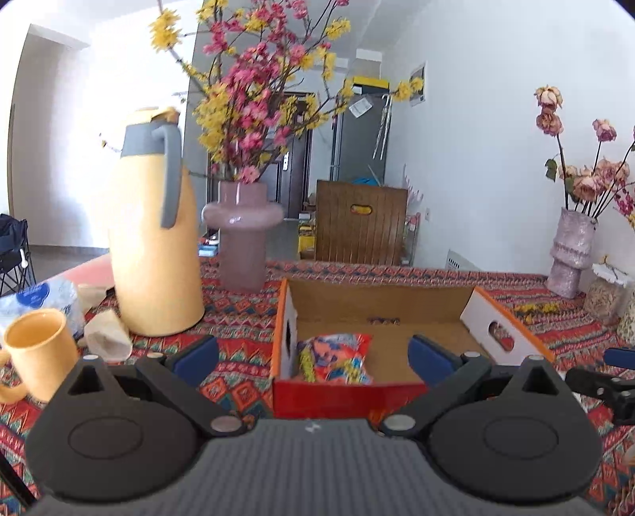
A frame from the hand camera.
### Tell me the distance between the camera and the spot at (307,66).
0.41 meters from the camera.

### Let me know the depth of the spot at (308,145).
The depth is 4.58 meters.

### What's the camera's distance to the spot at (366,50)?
It's roughly 3.06 meters from the lens.

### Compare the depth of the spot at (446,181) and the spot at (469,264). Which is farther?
That's the spot at (446,181).

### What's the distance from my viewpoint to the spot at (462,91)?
The camera is 1.36 meters from the spot at (462,91).

